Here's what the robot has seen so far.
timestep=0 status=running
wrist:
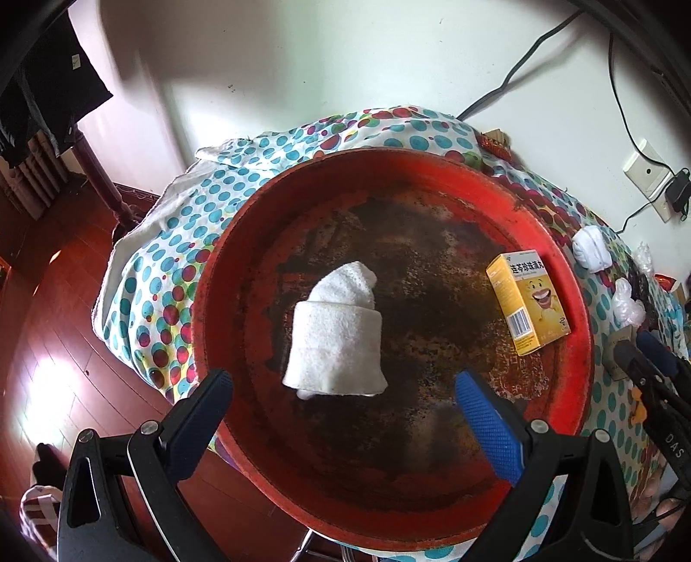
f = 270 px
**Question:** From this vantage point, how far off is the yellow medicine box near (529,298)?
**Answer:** 18.2 cm

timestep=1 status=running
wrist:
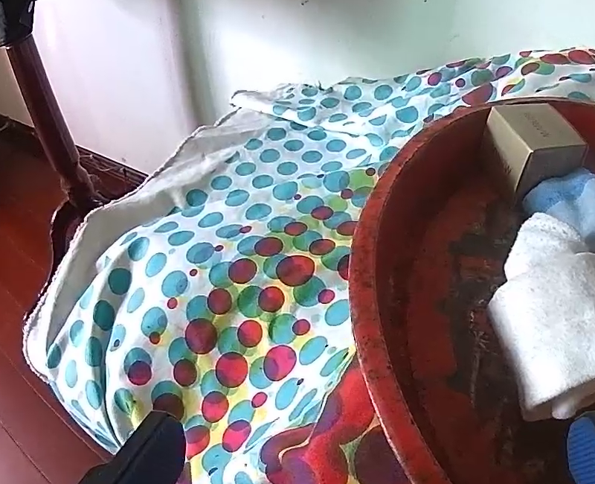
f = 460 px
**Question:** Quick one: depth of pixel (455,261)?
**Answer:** 21.9 cm

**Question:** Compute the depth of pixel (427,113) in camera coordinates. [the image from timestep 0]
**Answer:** 30.6 cm

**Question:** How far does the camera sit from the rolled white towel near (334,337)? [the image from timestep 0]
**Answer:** 13.8 cm

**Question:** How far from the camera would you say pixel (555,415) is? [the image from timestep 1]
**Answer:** 14.0 cm

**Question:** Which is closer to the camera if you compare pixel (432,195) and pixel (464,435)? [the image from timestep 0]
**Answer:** pixel (464,435)

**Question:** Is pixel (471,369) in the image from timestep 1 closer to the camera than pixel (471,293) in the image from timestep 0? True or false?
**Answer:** true

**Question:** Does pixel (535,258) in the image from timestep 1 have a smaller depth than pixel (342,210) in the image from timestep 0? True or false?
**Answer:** true

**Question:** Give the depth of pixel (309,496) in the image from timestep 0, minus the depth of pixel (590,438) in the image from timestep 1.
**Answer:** 4.0 cm

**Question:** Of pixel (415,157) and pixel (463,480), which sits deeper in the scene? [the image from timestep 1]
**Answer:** pixel (415,157)

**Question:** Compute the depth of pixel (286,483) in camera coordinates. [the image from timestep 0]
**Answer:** 11.9 cm

